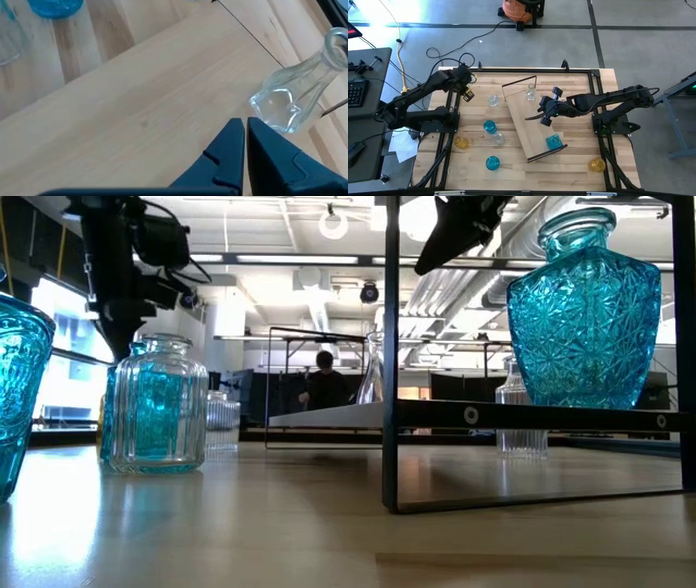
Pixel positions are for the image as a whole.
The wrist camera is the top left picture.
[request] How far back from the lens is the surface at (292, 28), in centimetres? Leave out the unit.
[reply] 40.9
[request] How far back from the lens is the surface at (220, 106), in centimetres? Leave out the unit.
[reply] 29.7
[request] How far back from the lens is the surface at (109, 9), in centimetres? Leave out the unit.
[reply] 38.3
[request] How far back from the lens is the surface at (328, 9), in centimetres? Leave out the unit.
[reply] 42.1
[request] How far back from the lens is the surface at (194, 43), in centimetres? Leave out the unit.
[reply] 32.4
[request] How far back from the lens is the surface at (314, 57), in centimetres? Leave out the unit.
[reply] 20.7
